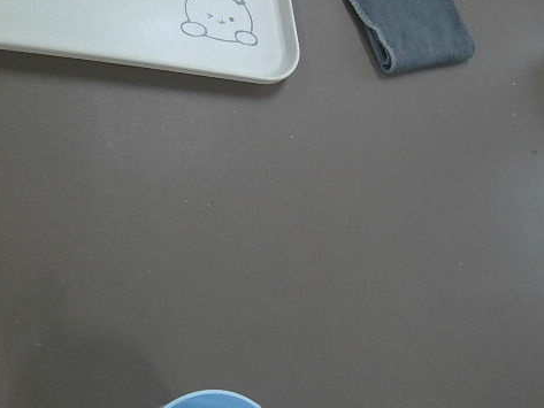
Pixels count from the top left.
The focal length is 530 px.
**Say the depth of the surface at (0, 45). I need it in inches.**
12.2 in

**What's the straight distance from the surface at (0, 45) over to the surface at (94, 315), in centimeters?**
16.5 cm

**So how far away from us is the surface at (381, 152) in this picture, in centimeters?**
43.2 cm

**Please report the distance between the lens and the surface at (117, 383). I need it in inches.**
11.3 in

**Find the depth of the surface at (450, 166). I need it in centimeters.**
46.5 cm

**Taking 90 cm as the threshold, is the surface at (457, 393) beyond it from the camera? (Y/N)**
N

